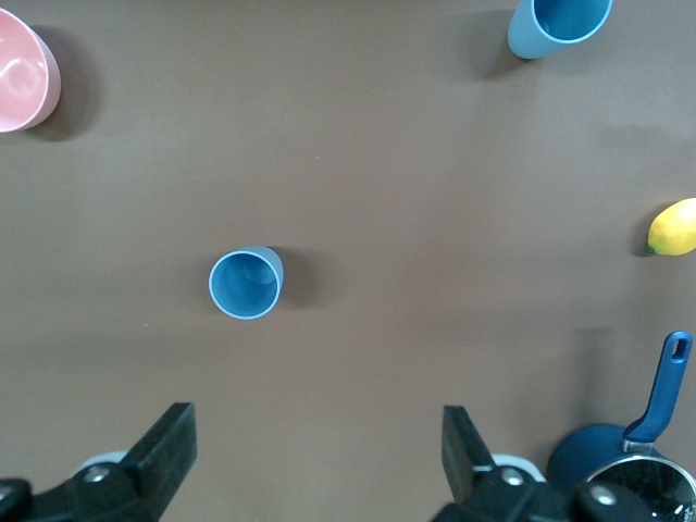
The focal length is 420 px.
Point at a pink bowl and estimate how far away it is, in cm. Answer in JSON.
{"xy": [21, 78], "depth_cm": 51.7}
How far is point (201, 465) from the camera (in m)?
0.631
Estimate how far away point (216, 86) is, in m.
0.525
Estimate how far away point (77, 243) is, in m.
0.567
